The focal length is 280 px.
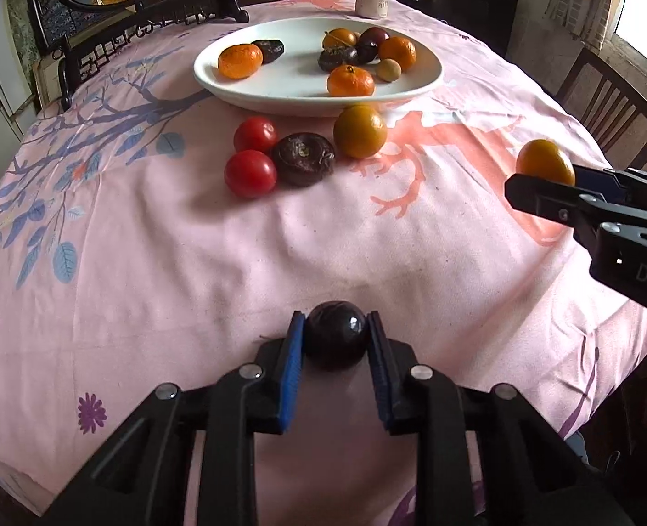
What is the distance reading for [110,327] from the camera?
0.415 feet

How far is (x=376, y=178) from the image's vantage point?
179mm

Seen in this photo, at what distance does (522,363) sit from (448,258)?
74 millimetres

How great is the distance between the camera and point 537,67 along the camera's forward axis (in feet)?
2.973

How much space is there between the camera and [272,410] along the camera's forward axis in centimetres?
6.9

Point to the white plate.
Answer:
(224, 86)

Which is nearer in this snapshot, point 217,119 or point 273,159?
point 273,159

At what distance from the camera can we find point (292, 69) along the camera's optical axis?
24.2 centimetres

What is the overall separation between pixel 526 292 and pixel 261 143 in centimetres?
18.8

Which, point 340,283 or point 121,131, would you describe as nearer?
point 340,283

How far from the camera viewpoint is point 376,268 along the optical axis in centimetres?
14.9

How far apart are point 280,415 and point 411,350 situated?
50mm

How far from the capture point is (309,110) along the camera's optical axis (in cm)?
17.6

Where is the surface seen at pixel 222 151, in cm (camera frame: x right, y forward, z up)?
(-7.6, 18.9, 8.2)

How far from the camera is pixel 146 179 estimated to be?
17.7 cm

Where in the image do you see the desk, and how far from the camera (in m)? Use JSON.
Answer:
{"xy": [196, 268], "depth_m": 0.146}

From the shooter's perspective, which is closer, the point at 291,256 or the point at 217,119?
the point at 291,256

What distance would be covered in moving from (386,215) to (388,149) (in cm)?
6.2

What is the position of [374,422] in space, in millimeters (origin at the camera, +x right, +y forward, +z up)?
(22, 110, -71)
